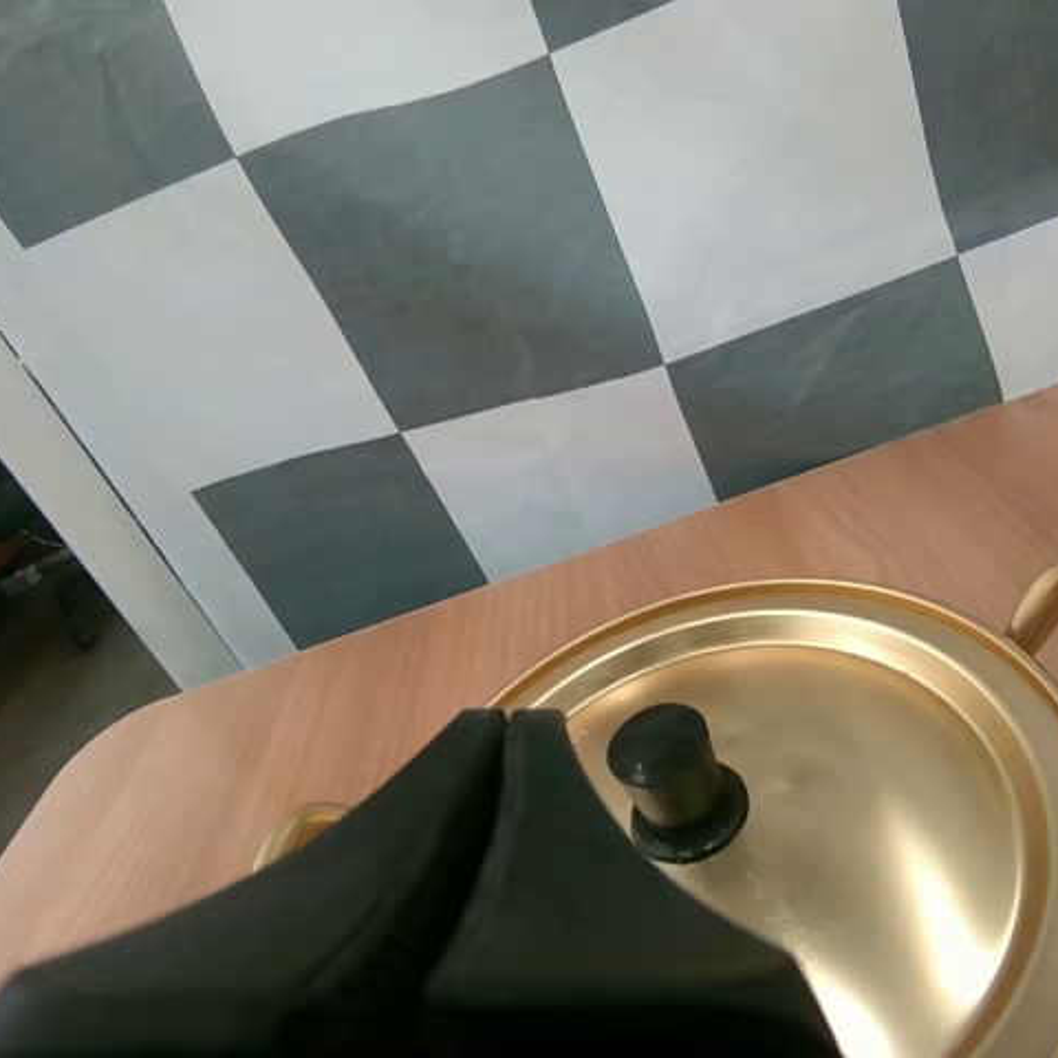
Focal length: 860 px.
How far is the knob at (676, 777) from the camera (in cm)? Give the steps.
True size: about 3.3 cm
Edges: (652, 706), (703, 856)
Apparent size = sqrt((703 - 652)^2 + (856 - 706)^2) = 158 px
Distance from the camera = focal length * true size / apparent size = 860 * 3.3 / 158 = 18.0 cm
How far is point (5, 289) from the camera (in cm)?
47.0
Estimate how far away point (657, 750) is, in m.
0.18
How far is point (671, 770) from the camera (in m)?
0.18
